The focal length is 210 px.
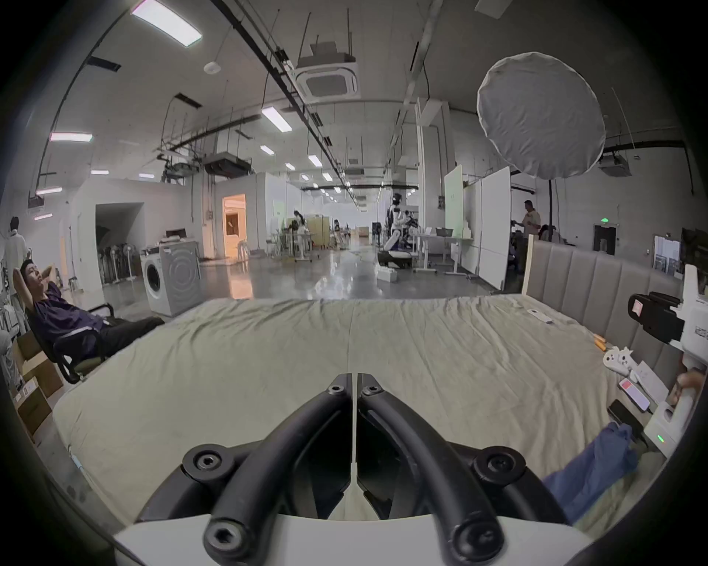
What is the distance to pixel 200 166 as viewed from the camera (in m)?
5.315

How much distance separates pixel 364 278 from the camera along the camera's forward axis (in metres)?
3.604

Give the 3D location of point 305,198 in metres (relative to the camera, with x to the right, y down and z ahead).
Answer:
(-1.793, -3.161, 7.208)

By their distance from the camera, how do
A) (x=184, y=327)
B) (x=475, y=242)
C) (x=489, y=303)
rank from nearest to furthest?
(x=184, y=327) → (x=489, y=303) → (x=475, y=242)

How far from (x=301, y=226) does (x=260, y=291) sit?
3.543m

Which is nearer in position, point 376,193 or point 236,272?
point 236,272

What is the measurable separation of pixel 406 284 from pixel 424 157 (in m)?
4.400

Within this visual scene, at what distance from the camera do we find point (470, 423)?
32.2 cm

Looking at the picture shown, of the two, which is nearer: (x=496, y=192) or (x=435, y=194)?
(x=496, y=192)

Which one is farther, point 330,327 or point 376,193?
point 376,193

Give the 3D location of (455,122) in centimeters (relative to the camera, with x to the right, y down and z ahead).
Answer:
(343.1, -549.6, 520.2)

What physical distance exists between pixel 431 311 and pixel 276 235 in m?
6.588

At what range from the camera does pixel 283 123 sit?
3616mm

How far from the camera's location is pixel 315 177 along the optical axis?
7235 millimetres

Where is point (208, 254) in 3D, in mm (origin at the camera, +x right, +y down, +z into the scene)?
(-5149, -1060, 6223)

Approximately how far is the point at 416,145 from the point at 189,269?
288.78 inches

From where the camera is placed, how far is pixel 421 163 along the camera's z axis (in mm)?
5391

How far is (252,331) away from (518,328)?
1057mm

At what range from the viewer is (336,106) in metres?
5.049

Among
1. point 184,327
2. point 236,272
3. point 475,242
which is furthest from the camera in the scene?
point 236,272

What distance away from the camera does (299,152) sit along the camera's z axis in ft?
21.554

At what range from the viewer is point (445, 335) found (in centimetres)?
68.8

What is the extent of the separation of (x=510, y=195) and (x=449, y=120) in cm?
485.0
